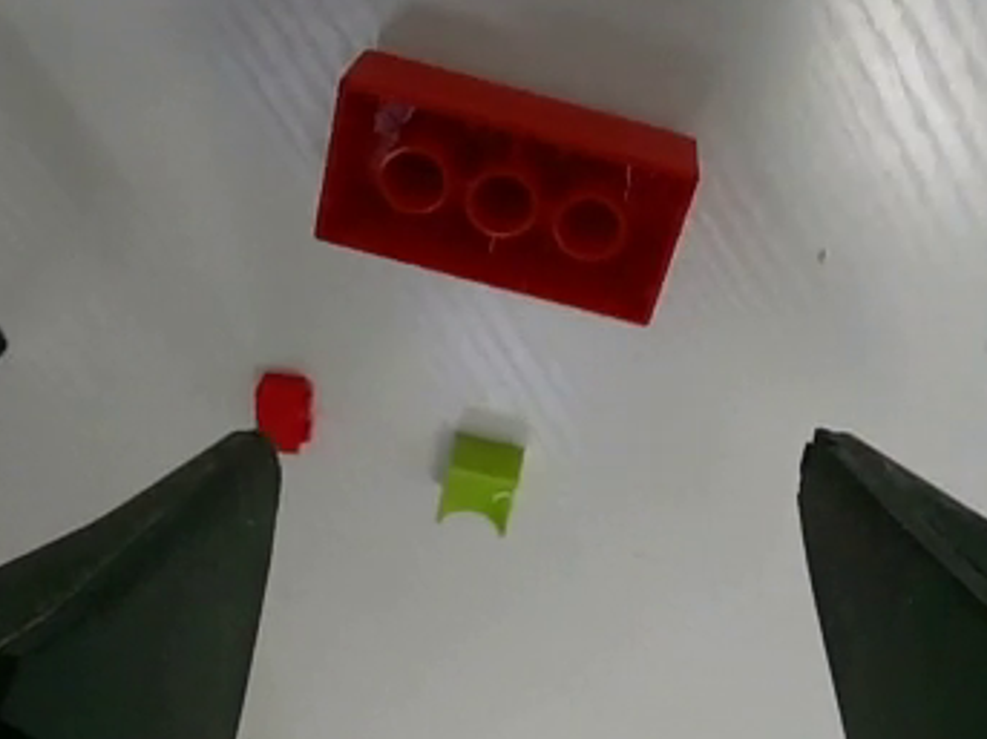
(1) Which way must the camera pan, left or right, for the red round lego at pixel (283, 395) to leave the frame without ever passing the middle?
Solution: Right
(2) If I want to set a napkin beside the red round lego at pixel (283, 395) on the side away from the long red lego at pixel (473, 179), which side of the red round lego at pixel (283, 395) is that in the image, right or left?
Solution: Left
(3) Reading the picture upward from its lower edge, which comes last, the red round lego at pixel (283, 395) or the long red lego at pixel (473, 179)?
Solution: The long red lego
